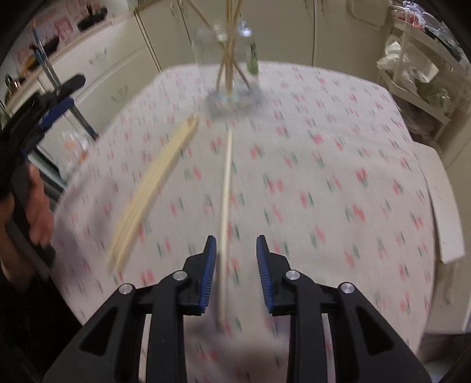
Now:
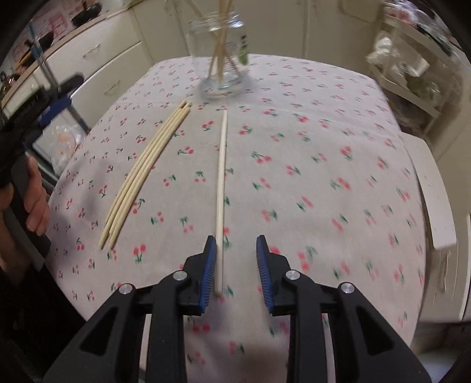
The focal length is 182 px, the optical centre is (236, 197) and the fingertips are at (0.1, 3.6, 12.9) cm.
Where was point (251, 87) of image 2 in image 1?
[262, 100]
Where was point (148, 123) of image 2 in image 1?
[154, 139]
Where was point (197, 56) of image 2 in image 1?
[204, 65]
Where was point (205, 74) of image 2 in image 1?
[212, 86]
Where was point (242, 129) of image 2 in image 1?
[252, 148]
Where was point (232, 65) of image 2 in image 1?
[242, 76]
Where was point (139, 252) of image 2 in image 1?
[146, 277]
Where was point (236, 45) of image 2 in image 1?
[245, 54]
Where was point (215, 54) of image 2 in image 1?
[223, 64]
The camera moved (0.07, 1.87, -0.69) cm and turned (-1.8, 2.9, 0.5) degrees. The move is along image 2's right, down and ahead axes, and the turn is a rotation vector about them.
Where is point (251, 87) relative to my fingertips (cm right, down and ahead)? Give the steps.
In image 1: (262, 100)
Lens distortion: too large to triangulate
Estimated depth ≈ 23.3 cm
Right of the camera ≈ 2.2 cm
Down from the camera ≈ -16.4 cm
From the fingertips = (right, down, depth) - fingertips = (2.2, -16.4, 23.3) - (0.1, 3.6, 12.9) = (2.1, -20.0, 10.4) cm
Would closing now pinch that exact spot? no
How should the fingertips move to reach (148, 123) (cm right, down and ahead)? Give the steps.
In image 1: (154, 139)
Lens distortion: too large to triangulate
Estimated depth ≈ 22.0 cm
Right of the camera ≈ -12.6 cm
Down from the camera ≈ -10.5 cm
From the fingertips = (right, down, depth) - fingertips = (-12.6, -10.5, 22.0) - (0.1, 3.6, 12.9) = (-12.7, -14.1, 9.1) cm
Would closing now pinch that exact spot? no
